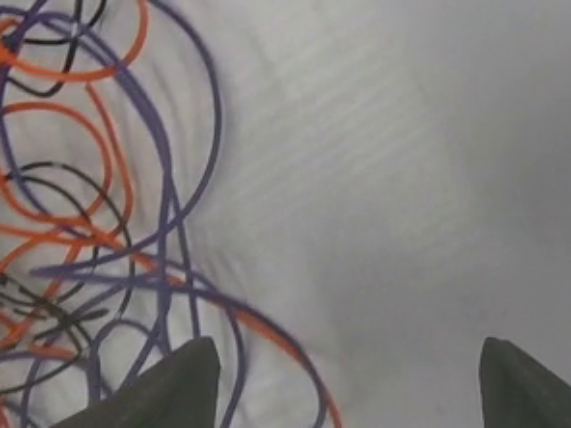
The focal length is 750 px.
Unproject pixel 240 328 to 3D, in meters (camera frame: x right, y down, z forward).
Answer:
(-0.011, 0.030, 0.195)

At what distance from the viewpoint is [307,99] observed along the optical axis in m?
0.193

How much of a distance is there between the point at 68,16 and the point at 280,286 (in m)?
0.093

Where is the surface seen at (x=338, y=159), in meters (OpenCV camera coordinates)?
(0.014, -0.014, 0.190)

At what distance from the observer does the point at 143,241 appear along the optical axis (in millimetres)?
204

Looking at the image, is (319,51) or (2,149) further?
(2,149)

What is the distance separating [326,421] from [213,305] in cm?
4.2

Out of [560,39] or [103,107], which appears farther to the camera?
[103,107]

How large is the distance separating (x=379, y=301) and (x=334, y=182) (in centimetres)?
3.2

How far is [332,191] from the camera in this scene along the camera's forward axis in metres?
0.190

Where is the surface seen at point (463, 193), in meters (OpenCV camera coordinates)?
(0.044, -0.005, 0.181)

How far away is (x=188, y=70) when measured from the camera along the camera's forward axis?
202 mm

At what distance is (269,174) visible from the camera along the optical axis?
195mm

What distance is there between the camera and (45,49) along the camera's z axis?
0.214 m

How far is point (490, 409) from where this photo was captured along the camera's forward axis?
141 millimetres

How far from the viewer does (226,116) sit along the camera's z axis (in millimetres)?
199

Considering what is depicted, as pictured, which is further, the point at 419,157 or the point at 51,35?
the point at 51,35

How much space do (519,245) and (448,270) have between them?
0.71 inches

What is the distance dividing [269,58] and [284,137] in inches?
0.80

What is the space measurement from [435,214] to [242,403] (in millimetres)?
70

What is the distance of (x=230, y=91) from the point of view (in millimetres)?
199
